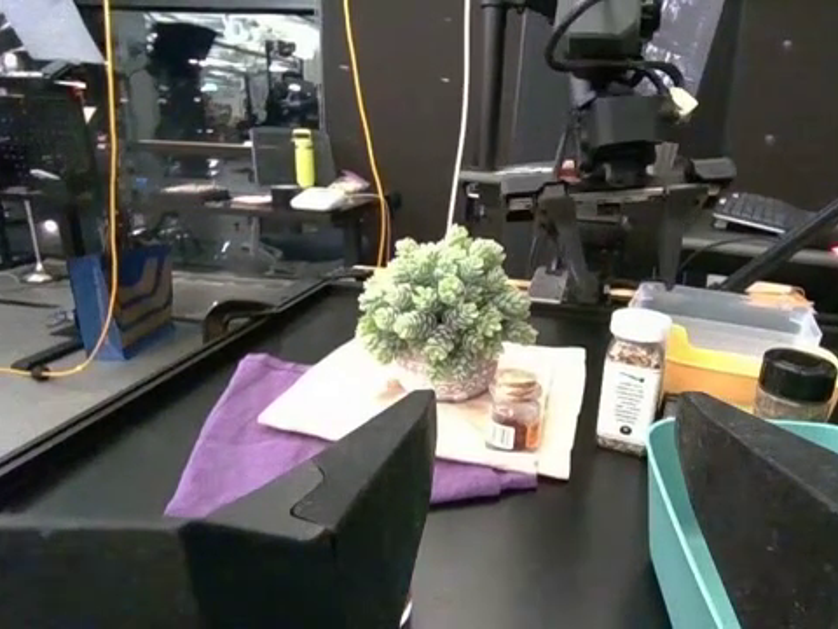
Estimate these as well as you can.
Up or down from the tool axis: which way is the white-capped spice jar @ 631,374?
down

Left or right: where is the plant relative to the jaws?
left

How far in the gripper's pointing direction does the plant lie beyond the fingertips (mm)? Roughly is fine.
322 mm

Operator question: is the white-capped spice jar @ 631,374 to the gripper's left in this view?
nope

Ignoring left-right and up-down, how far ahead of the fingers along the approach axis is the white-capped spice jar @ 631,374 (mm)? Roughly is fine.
289 mm

